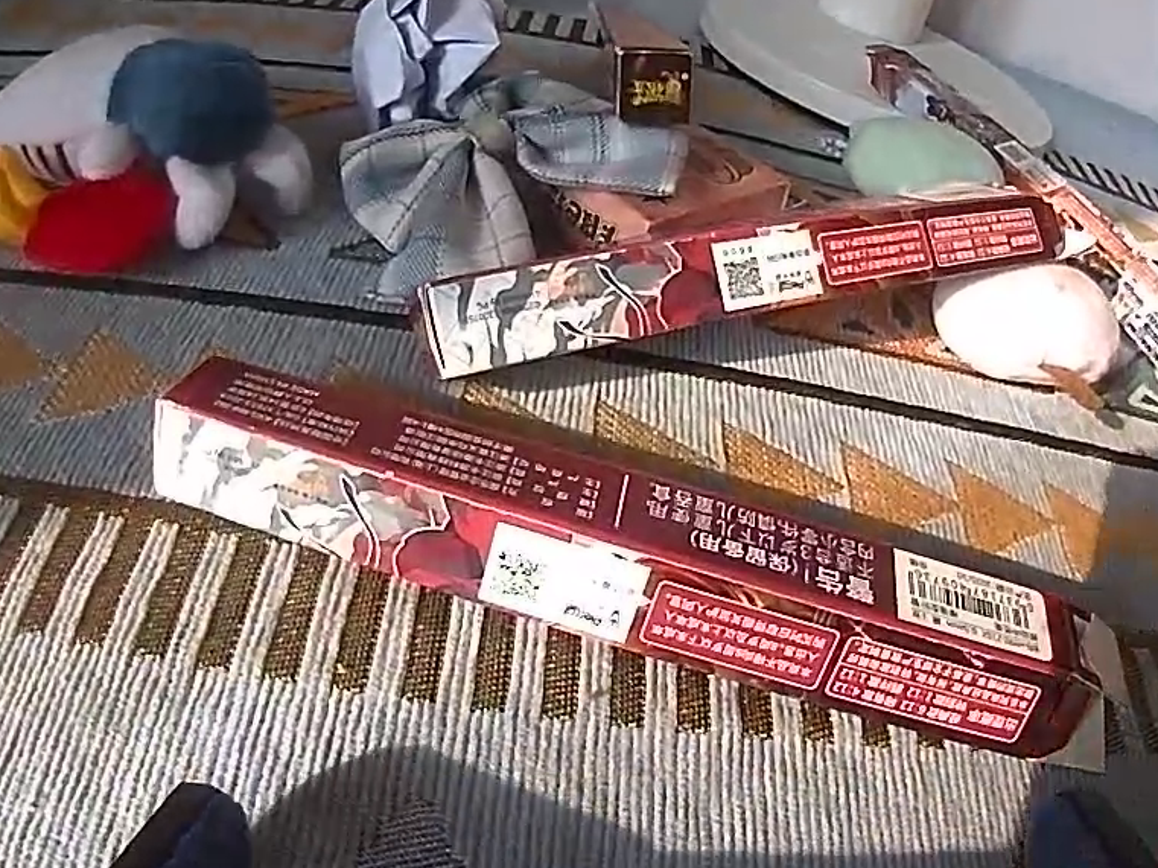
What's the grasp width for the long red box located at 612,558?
2.7 centimetres.
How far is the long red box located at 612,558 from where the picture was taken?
14.0 centimetres.
